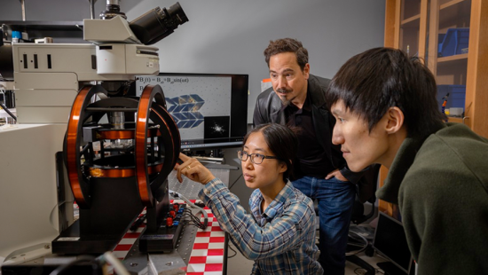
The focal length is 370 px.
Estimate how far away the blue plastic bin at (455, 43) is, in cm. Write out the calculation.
Edges: (440, 44), (468, 44)
Real size ≈ 17.8 cm
Size in pixels = 468 - 440 = 28 px
Distance = focal length × real size / size in pixels = 370 × 17.8 / 28 = 235.2 cm
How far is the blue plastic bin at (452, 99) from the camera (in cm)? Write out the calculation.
Edges: (437, 96), (465, 96)
Real size ≈ 18.0 cm
Size in pixels = 465 - 437 = 28 px
Distance = focal length × real size / size in pixels = 370 × 18.0 / 28 = 237.9 cm
